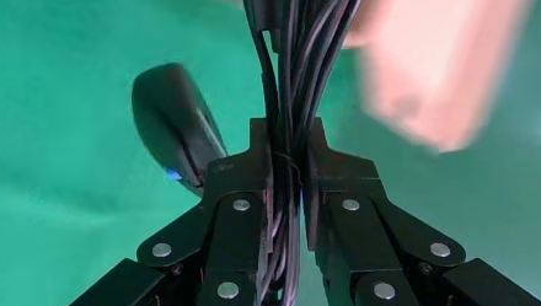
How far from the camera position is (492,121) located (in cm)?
57.7

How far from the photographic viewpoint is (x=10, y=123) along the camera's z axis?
33.8cm

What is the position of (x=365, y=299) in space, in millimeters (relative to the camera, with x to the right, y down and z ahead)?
(15, 24, 89)

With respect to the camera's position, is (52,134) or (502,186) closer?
(52,134)

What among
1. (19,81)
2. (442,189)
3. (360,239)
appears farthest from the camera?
(442,189)

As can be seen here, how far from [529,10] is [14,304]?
55.7 centimetres

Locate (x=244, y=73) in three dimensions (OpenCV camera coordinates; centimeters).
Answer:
(-2.1, -6.2, 41.1)

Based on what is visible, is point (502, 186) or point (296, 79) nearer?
point (296, 79)

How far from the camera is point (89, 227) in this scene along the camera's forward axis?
0.380 meters

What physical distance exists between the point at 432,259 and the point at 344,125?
1.244ft

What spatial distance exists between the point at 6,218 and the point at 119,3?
162mm

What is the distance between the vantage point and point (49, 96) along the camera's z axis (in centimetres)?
34.6

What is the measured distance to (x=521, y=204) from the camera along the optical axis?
2.093ft

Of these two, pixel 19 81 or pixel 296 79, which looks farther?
pixel 19 81

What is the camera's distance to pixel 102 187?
1.242 feet

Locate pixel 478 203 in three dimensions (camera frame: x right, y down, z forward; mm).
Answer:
(228, 55, 596)

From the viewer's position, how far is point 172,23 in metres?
0.374

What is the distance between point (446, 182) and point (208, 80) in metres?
0.292

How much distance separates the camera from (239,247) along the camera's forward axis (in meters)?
0.100

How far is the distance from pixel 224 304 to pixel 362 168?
55mm

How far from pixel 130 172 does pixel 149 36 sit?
3.87 inches

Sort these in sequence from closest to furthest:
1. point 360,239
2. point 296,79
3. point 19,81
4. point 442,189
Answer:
1. point 360,239
2. point 296,79
3. point 19,81
4. point 442,189

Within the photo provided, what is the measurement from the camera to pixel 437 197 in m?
0.557
